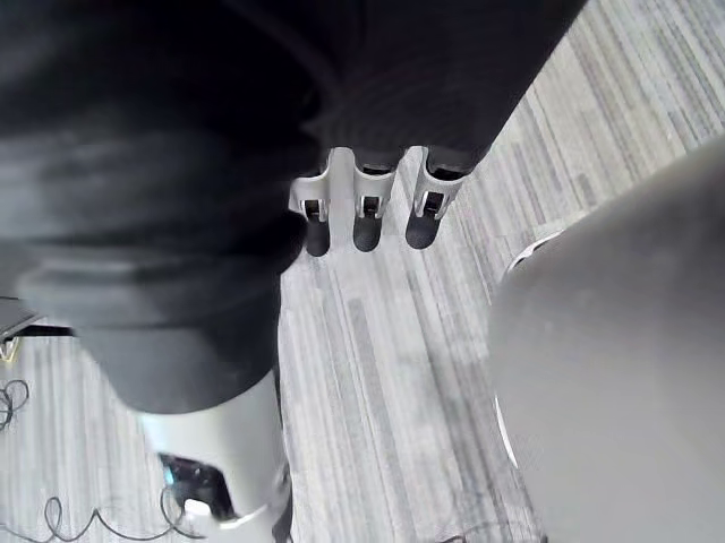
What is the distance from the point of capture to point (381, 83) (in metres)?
0.069

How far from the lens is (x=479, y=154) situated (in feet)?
0.364

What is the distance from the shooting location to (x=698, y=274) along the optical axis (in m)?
0.077

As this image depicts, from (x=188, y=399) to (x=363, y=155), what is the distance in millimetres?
92

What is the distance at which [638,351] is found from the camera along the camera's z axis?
89 mm

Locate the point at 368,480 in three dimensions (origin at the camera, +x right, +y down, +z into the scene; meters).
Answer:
(0.029, 0.361, 0.642)

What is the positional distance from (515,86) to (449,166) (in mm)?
51

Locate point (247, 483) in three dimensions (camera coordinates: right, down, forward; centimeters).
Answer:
(-2.3, 4.2, 7.4)

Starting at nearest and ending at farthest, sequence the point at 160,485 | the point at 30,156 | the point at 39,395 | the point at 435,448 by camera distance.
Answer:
the point at 30,156 < the point at 435,448 < the point at 160,485 < the point at 39,395

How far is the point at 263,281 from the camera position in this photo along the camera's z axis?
0.060 metres

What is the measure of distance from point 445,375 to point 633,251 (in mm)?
549

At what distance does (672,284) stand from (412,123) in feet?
0.242

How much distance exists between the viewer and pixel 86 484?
98.2cm

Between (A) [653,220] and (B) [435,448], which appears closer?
(A) [653,220]

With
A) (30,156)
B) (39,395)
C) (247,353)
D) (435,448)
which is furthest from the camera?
(39,395)

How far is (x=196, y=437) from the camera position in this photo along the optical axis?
64 mm

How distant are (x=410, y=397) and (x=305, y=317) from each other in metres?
0.275

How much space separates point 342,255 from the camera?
0.725 m

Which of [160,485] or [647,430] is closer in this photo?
[647,430]

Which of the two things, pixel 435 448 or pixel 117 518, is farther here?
pixel 117 518

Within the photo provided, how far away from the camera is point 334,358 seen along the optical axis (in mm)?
704

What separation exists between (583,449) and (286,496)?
0.096m

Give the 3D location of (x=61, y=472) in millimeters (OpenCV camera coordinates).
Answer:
(-890, 568, 1043)
